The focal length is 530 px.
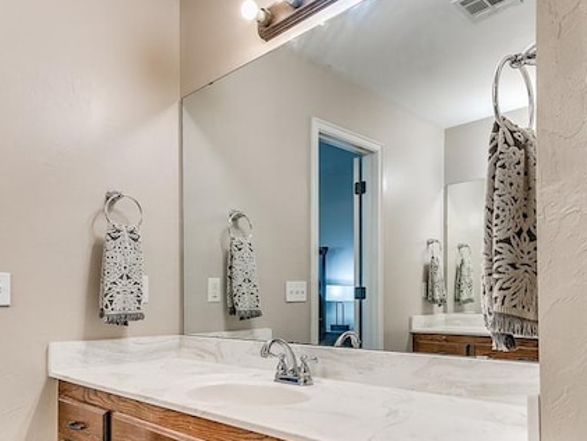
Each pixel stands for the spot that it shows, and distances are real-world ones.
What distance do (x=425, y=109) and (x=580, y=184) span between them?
0.72 metres

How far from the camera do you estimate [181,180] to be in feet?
7.75

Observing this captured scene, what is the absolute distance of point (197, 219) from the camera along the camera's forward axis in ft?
7.53

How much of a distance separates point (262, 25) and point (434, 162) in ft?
3.02

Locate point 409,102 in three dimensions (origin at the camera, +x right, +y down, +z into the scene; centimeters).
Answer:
(35, -35, 158)

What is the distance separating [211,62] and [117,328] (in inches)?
45.7

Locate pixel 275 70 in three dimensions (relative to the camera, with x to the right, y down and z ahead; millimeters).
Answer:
(-68, -572, 2018)

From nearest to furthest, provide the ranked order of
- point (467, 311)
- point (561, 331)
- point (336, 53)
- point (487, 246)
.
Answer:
point (561, 331) → point (487, 246) → point (467, 311) → point (336, 53)

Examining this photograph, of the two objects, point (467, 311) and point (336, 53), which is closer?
point (467, 311)

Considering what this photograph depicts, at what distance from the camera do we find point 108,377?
177cm

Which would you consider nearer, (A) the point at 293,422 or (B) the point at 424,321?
(A) the point at 293,422

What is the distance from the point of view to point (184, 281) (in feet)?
7.62

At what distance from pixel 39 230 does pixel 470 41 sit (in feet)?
5.11

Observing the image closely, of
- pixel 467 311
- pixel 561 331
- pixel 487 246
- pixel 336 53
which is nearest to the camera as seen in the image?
pixel 561 331

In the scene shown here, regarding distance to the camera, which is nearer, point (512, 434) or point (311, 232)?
point (512, 434)

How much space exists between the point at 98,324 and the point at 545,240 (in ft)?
5.55

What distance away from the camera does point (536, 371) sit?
1230 millimetres

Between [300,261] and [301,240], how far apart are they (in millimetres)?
75

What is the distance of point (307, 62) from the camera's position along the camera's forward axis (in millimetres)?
1894

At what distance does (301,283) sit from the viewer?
6.21 feet

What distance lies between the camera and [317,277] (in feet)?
6.06

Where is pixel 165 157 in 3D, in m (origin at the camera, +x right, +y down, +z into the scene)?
(-0.56, -0.28, 2.32)

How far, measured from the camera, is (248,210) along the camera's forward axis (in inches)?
83.5
